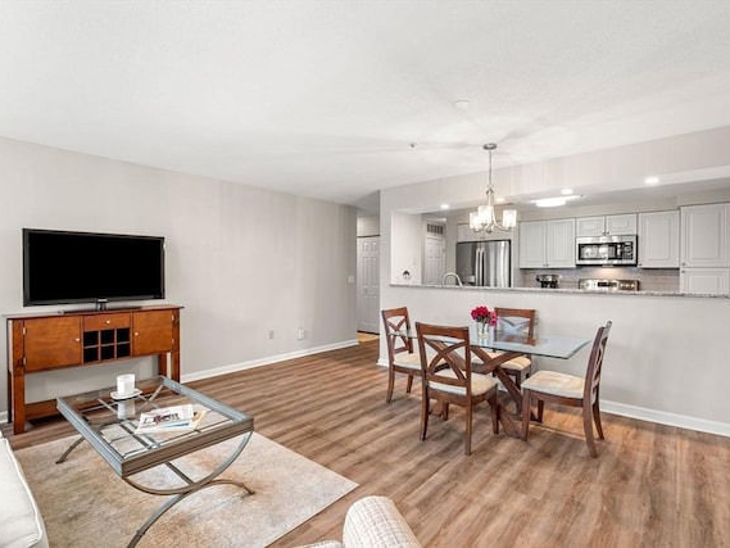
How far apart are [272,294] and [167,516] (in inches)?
145

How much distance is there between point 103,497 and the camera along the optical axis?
2.29 m

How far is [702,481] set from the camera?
237cm

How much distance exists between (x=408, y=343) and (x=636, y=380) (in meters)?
2.17

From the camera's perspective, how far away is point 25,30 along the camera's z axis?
1911mm

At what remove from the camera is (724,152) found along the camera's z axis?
3.00 meters

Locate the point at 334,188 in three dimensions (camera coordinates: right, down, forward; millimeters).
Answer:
(-428, -1204, 5358)

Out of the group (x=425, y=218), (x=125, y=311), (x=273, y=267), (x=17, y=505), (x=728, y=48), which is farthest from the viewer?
(x=425, y=218)

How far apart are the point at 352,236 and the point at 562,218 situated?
3.60 meters

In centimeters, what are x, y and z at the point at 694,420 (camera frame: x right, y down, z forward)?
(282, 125, 318)

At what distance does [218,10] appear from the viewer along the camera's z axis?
174 cm

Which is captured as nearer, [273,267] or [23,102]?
[23,102]

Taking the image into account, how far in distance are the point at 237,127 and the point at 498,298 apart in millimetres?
3161

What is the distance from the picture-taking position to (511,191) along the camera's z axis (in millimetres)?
4150

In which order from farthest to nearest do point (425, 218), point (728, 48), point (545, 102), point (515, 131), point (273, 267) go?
point (425, 218) > point (273, 267) > point (515, 131) > point (545, 102) > point (728, 48)

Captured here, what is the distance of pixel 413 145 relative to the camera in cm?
353

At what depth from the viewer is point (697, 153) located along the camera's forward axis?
3.11 metres

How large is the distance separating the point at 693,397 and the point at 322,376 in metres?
3.73

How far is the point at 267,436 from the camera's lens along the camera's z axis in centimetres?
308

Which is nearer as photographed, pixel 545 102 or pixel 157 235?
pixel 545 102

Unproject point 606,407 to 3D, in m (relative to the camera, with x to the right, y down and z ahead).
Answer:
(2.32, 1.28, 3.60)

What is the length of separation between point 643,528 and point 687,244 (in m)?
4.70
